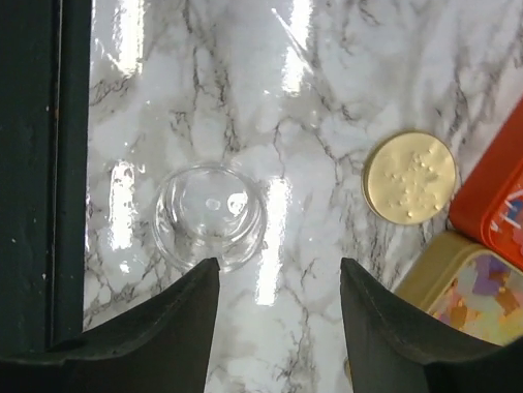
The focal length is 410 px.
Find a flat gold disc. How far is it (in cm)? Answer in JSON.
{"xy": [408, 178], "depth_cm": 35.4}
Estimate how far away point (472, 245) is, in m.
0.34
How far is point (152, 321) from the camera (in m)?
0.09
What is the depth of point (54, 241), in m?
0.34
